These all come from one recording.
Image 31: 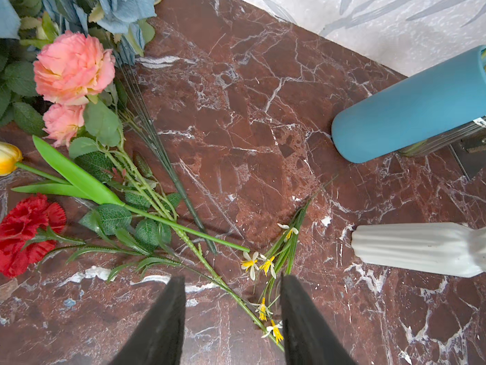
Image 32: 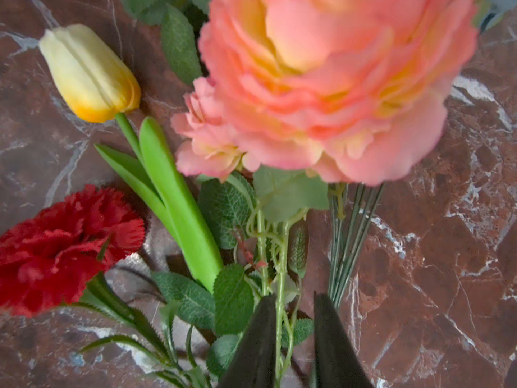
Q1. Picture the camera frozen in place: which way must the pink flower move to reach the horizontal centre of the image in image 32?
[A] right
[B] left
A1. [B]

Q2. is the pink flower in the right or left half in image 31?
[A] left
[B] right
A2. [A]

